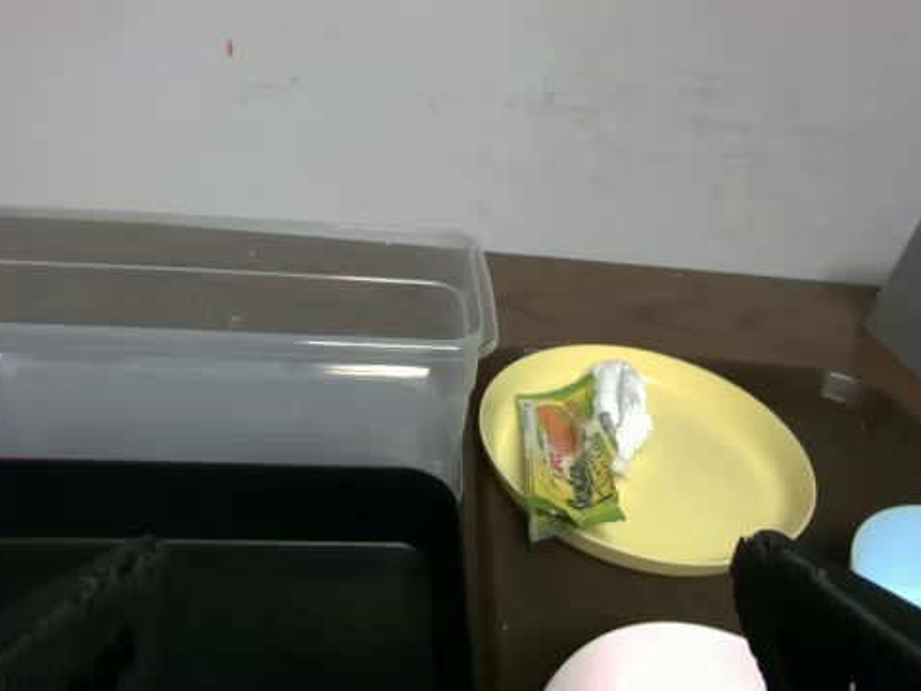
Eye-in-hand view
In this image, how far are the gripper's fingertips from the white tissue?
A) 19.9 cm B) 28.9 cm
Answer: B
